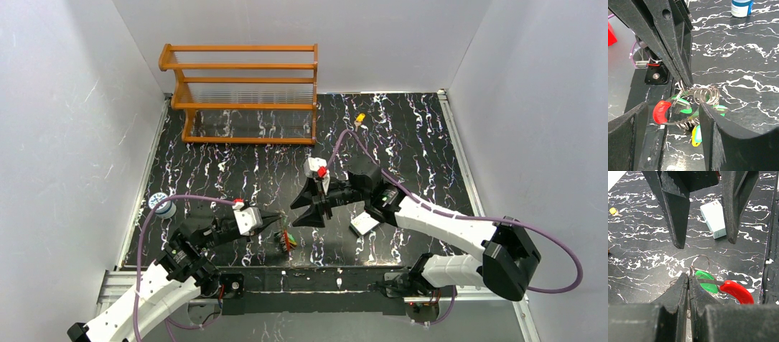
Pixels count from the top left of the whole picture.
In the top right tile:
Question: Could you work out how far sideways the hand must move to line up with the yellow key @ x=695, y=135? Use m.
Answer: 0.038 meters right.

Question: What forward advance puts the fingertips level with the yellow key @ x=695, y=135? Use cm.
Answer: 4.1 centimeters.

